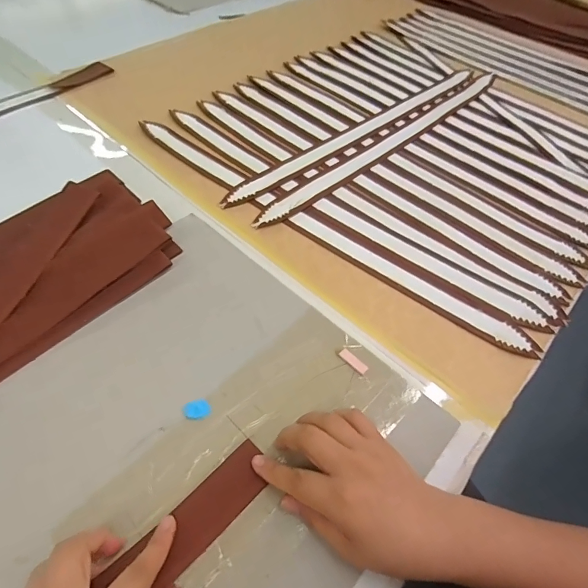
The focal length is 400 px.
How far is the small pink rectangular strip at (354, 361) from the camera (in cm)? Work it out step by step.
Edges: (340, 350), (366, 372)
True size ≈ 3.2 cm
Size in the image = √((366 − 340)² + (372 − 350)²) = 34 px
Distance = focal length × true size / size in the image = 400 × 3.2 / 34 = 37.6 cm
